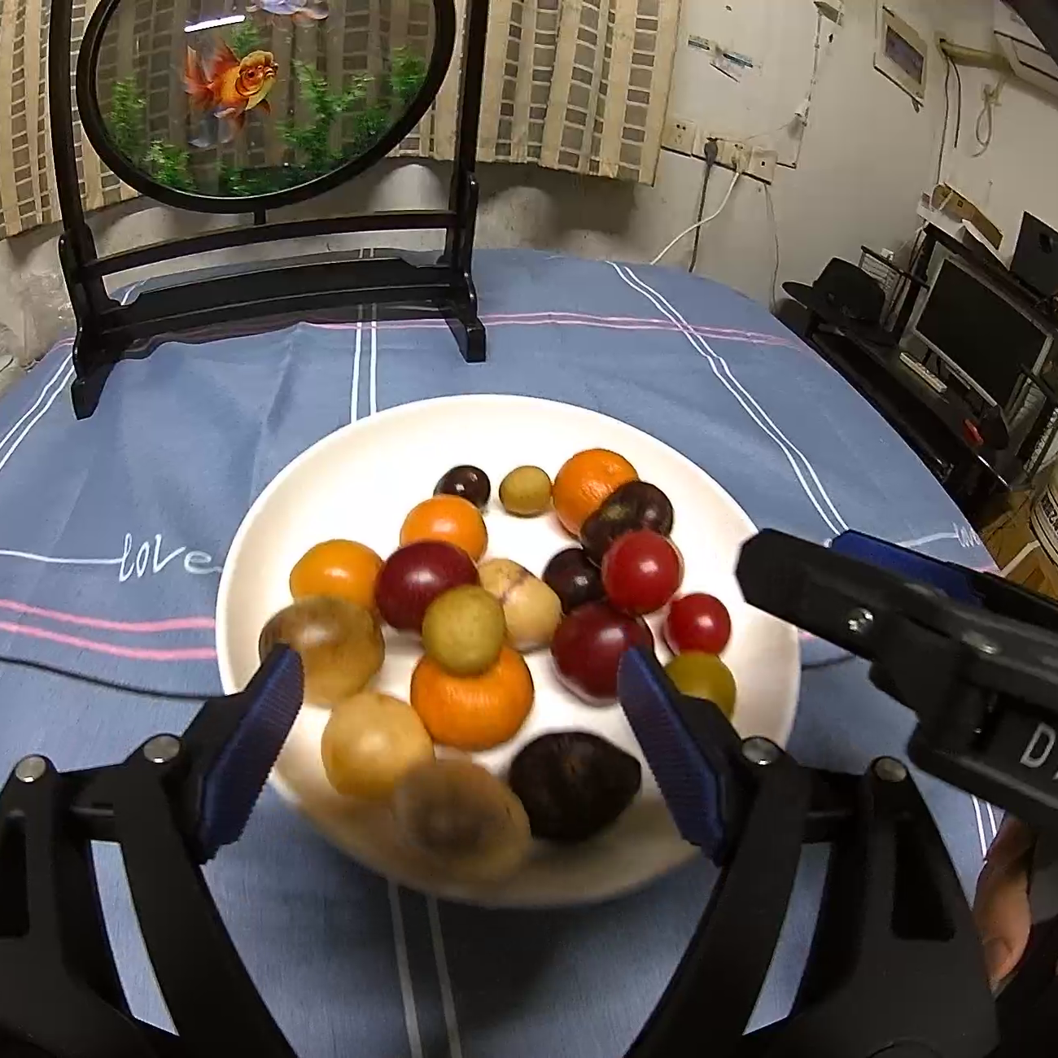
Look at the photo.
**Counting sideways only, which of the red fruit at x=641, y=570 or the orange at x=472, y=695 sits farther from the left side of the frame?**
the red fruit

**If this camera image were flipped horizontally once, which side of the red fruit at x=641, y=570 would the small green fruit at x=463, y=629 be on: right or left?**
right

